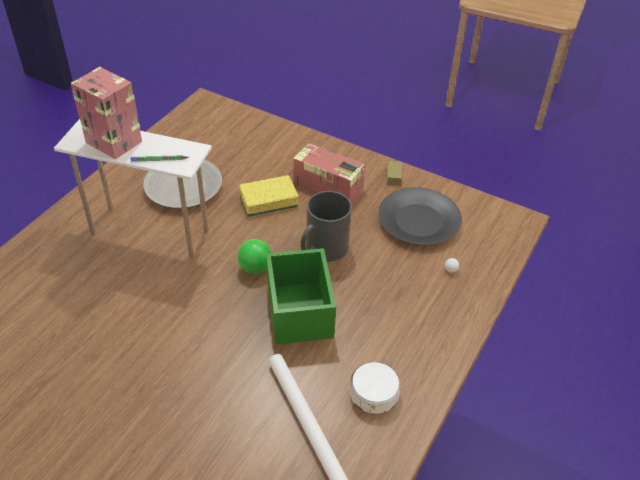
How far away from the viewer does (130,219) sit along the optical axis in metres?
1.543

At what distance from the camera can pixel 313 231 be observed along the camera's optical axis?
1.427m

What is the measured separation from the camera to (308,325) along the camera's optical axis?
129.9 cm

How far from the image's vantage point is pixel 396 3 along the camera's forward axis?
3.730m

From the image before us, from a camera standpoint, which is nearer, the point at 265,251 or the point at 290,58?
the point at 265,251

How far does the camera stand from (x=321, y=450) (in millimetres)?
1151

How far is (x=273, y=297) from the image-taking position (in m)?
1.286

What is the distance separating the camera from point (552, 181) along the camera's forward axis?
9.096ft

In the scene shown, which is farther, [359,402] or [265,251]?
[265,251]

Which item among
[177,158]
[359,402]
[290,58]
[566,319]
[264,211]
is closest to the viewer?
[359,402]

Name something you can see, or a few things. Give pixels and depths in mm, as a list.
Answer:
- box [328,171]: 1558 mm
- can [375,387]: 1223 mm

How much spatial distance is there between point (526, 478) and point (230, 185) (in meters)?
1.089

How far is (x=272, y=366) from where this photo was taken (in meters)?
1.269

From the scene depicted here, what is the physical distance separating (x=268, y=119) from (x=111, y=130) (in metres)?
0.577

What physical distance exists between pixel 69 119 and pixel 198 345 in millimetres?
1960

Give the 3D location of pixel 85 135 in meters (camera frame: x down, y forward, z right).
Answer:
(-0.191, 1.345, -0.429)

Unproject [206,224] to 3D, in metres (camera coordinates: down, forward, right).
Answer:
(-0.032, 1.504, -0.232)

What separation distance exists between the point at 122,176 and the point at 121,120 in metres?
0.360
